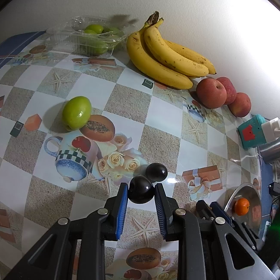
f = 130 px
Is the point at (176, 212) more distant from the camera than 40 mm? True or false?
true
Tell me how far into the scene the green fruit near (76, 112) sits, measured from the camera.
14.5 cm from the camera.
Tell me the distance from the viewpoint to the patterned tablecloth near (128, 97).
Looks like 21.5 cm.
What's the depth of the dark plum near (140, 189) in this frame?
Around 11.0 cm.
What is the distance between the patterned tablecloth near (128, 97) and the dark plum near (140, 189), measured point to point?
About 15.7 cm apart.
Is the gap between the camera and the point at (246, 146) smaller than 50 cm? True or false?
true
